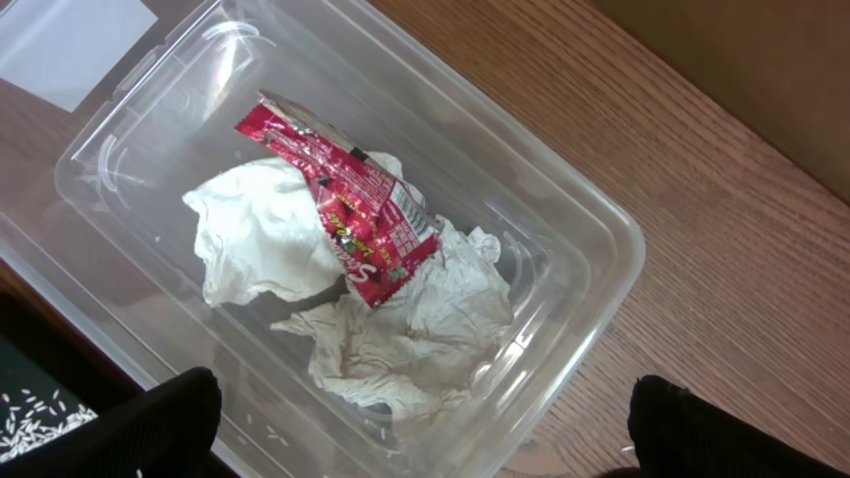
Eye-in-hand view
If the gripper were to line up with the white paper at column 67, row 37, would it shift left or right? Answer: left
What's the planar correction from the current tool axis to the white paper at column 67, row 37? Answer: 202 millimeters left, then 69 millimeters up
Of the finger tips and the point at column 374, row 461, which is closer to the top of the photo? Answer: the finger tips
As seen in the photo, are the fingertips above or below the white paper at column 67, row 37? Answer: below
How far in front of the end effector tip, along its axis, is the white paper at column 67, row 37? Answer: approximately 195 millimeters
